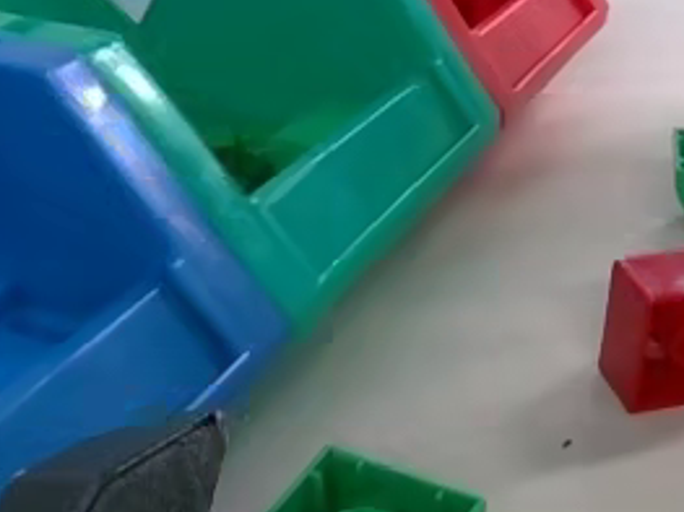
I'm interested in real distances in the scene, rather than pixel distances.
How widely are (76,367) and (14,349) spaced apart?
29 mm

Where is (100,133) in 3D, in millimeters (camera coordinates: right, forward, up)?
(-42, 191, 21)

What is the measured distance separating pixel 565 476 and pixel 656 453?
0.022 meters

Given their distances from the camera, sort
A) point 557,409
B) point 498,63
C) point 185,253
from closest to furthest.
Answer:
point 185,253 → point 557,409 → point 498,63

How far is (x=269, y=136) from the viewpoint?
1.027 feet

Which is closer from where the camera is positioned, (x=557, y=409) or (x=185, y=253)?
(x=185, y=253)

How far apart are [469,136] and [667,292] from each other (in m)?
0.089

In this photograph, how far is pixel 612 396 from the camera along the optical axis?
0.233 m

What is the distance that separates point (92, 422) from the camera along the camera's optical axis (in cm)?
17.2

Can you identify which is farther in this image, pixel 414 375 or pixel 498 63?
pixel 498 63

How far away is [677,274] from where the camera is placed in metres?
0.220

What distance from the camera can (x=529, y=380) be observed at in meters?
0.239

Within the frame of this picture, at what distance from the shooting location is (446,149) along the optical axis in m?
0.279

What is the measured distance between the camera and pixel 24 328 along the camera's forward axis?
21.1 centimetres

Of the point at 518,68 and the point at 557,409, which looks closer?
the point at 557,409

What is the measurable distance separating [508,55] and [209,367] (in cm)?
17.1

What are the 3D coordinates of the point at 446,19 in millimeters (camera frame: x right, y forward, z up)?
(29, 297, 66)

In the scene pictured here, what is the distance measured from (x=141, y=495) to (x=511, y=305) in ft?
0.637

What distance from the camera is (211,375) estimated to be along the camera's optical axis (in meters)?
0.192

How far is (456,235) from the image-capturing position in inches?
11.78

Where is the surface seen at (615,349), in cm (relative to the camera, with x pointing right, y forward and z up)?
(6.2, 23.0, -2.1)

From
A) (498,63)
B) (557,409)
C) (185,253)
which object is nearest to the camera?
(185,253)
